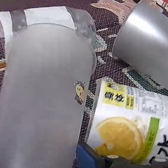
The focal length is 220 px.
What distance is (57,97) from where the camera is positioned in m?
0.143

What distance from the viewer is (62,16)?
22.3cm

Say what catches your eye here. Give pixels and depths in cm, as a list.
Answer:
- frosted cup [38, 105]: 13.5 cm
- lemon-label bottle [152, 130]: 15.2 cm

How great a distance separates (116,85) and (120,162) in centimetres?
8.6

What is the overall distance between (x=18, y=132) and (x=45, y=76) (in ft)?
0.142

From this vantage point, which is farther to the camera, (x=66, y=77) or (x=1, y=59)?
(x=1, y=59)

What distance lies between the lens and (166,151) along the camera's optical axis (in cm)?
15.3

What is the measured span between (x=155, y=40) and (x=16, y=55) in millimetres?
146

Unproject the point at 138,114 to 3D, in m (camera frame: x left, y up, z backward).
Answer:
(-0.040, -0.021, -0.154)

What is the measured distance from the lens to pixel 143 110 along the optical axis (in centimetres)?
15.6

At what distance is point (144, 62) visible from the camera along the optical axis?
0.238 meters

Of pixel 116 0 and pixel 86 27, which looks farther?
pixel 116 0

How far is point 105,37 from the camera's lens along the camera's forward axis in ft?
1.028

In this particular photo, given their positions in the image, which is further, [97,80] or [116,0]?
[116,0]

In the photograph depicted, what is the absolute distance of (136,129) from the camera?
151mm

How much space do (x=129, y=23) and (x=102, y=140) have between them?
0.433 ft

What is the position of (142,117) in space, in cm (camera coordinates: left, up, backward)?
(-4.3, -2.3, -15.4)

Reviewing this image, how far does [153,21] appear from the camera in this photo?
0.225 meters
